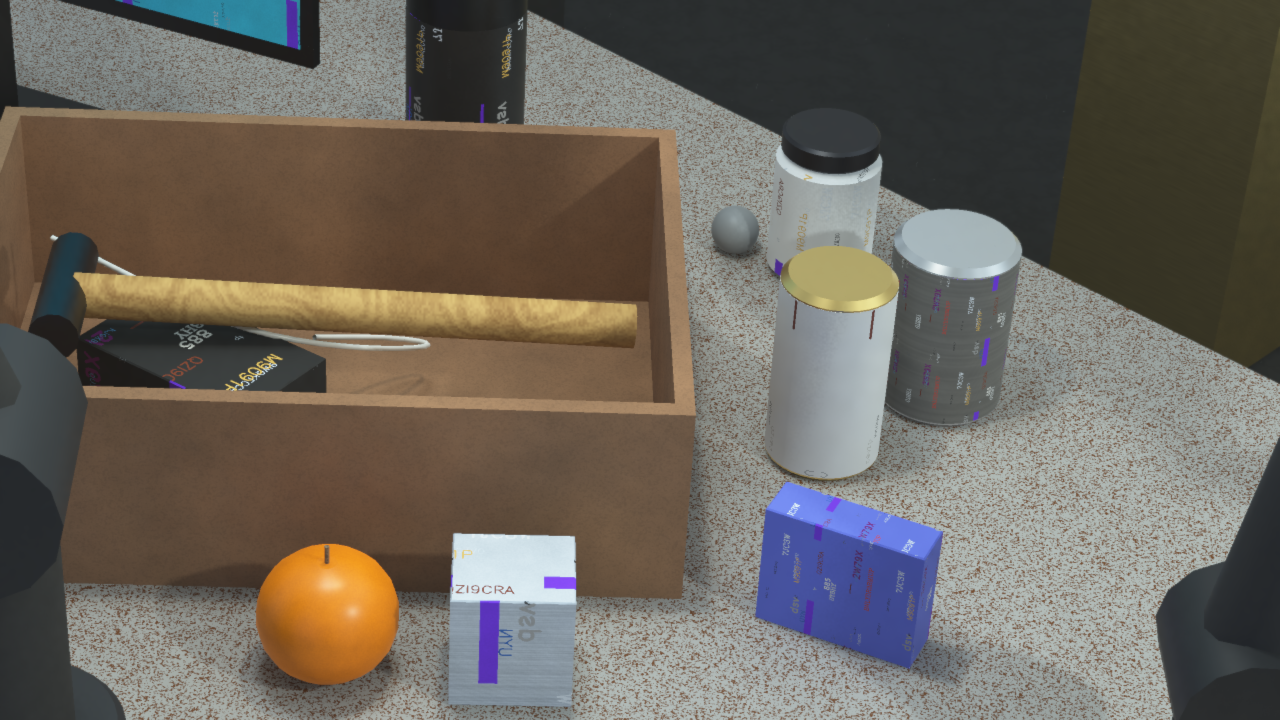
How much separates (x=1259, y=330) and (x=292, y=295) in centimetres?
160.4

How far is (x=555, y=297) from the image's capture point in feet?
5.491

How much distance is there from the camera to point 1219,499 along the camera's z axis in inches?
60.62

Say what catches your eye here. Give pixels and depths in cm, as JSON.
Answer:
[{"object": "ball", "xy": [735, 229], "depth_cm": 171.5}, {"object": "jar", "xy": [824, 184], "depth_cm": 165.4}]

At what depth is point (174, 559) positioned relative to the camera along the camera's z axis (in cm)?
141.6

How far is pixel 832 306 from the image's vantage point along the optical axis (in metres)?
1.466

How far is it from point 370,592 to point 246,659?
88 mm

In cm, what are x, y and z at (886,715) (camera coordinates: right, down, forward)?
(12.6, 18.1, 136.9)

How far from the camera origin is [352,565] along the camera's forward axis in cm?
134.4

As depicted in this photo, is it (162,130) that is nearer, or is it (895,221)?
(162,130)

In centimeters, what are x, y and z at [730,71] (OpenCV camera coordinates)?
(11.3, -36.0, 335.8)

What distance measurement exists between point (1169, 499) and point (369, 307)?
0.468 m

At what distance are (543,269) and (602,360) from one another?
0.080 meters

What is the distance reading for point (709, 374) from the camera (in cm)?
161.9

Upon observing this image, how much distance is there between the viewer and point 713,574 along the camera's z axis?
1.458 meters

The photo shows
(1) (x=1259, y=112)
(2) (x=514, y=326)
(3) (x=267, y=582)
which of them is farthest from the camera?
(1) (x=1259, y=112)

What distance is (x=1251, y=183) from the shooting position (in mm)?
2663

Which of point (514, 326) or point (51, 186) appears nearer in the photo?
point (514, 326)
